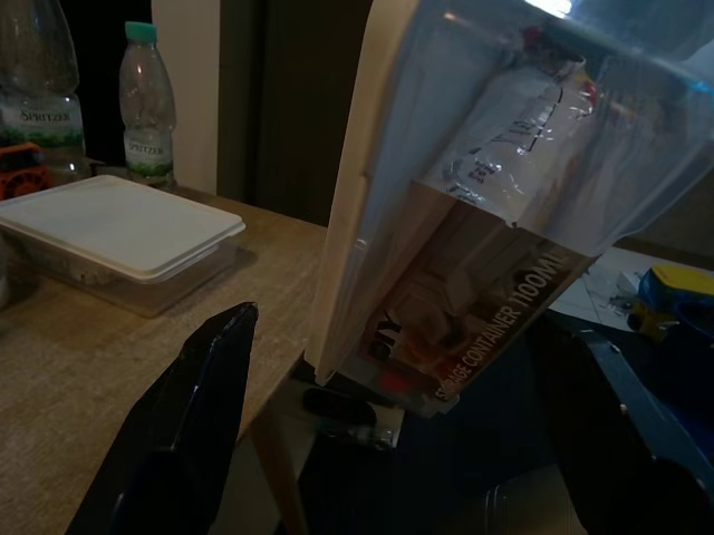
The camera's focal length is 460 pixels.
Tell me how far into the scene the point at 67,312 sits, measured from the camera. Roughly is fine.
~39 cm

please estimate depth for the point at 174,241
Roughly is fine.
~42 cm

Does the point at 17,461 or the point at 177,269 sit farther from the camera?
The point at 177,269

Who's closer to the camera, the point at 114,392 or the point at 48,105?
The point at 114,392

Estimate the real-world distance between the point at 67,312 and the point at 17,461. Roughly is fine.
~15 cm

Estimate the distance from the camera to the point at 263,383. Roughly is fine.
~35 cm

